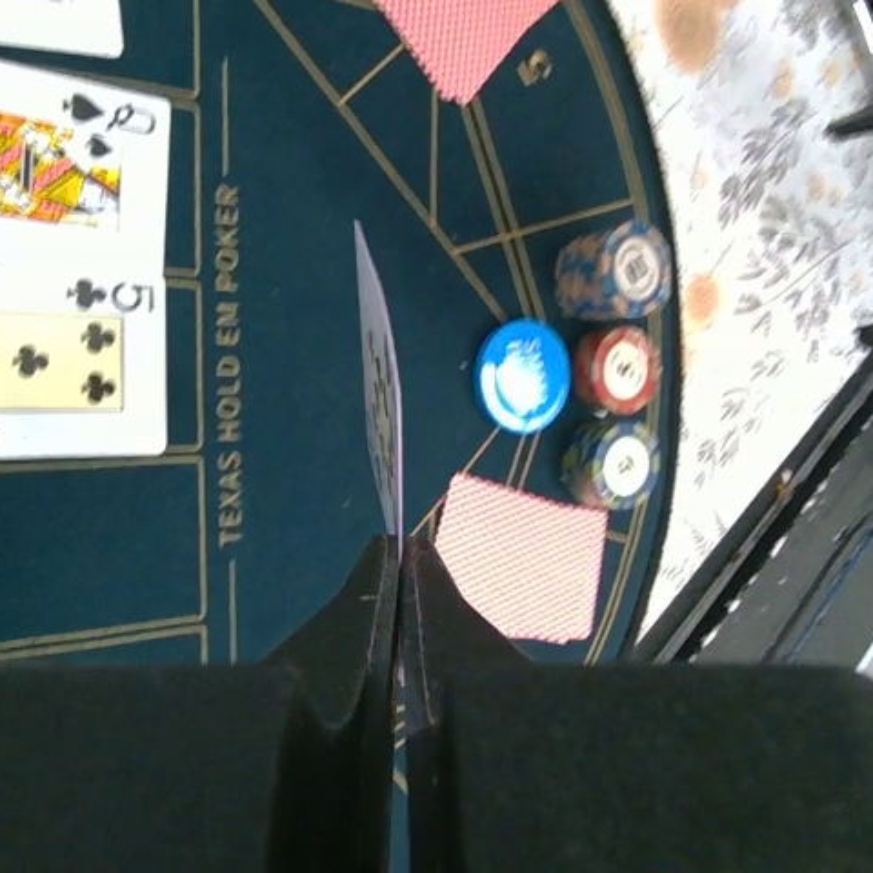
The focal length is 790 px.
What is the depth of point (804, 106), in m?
0.450
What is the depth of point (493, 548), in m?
0.353
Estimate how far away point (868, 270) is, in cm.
49.0
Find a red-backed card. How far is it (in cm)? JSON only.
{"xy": [459, 50], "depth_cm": 32.9}
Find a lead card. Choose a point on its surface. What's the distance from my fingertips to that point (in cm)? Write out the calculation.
Where the fingertips would meet: pixel (405, 543), depth ≈ 14.9 cm
Lead card: pixel (13, 153), depth ≈ 25.0 cm
Ahead = object depth − fingertip depth = 25.0 − 14.9 = 10.1 cm
Right of the fingertips ≈ -12.8 cm
Down from the fingertips ≈ -11.3 cm
Total distance = √(ahead² + right² + down²) = √(10.1² + (-12.8)² + (-11.3)²) = 19.8 cm
